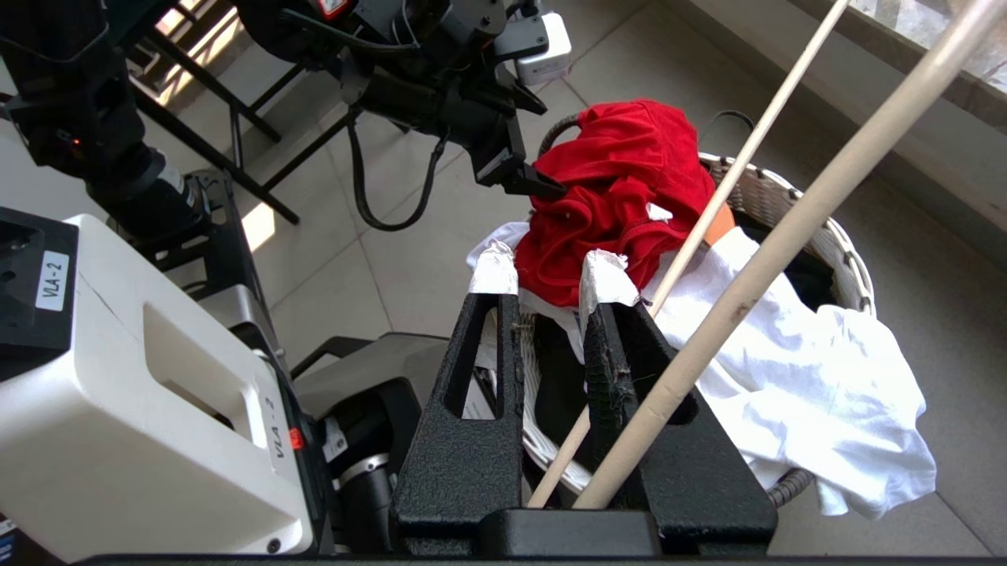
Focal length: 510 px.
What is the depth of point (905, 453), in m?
0.35
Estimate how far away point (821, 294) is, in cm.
48.1
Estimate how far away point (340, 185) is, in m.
1.39
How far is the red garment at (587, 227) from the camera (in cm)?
50.6
